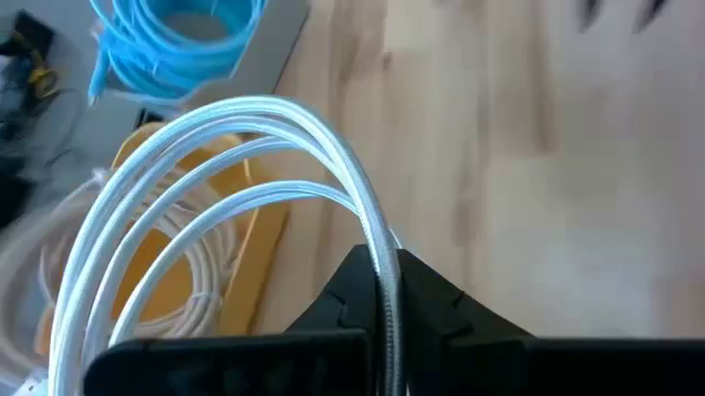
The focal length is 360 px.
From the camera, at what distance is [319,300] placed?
0.072 m

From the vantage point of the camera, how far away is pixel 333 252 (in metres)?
0.289

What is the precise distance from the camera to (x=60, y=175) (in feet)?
6.925

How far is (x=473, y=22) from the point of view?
30.4 cm

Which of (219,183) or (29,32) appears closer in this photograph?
(219,183)

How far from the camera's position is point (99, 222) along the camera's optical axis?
0.137 metres

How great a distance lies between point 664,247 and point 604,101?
103mm

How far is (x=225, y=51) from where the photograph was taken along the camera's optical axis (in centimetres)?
32.1

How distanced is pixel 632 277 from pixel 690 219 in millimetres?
47

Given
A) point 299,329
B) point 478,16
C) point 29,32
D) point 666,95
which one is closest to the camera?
point 299,329

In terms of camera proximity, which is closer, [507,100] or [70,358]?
[70,358]

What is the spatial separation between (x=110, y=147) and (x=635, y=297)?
7.804 ft

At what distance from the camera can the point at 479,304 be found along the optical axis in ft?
0.224

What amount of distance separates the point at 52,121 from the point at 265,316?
2853mm

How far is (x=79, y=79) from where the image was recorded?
7.777ft

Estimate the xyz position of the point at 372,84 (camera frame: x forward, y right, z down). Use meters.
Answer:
(0.325, 0.018, -0.103)

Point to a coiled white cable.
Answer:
[220, 155]

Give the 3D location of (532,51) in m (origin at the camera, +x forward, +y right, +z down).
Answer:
(0.275, 0.139, -0.113)
